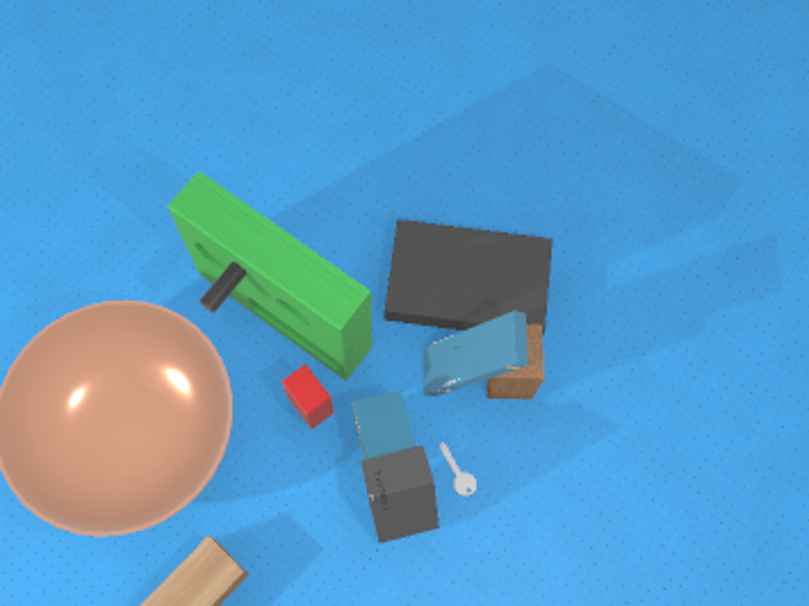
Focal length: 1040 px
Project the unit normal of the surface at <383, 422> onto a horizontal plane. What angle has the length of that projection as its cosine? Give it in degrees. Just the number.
90
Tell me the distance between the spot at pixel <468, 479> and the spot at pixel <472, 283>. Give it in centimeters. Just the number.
16.9
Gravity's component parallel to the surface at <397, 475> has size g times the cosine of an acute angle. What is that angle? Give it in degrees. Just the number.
67
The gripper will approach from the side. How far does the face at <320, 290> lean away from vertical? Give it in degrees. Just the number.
90
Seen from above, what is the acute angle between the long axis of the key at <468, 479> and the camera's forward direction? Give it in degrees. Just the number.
42
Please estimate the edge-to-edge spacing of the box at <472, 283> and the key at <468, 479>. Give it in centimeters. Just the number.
10.2
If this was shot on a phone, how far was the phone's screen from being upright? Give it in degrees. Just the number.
72
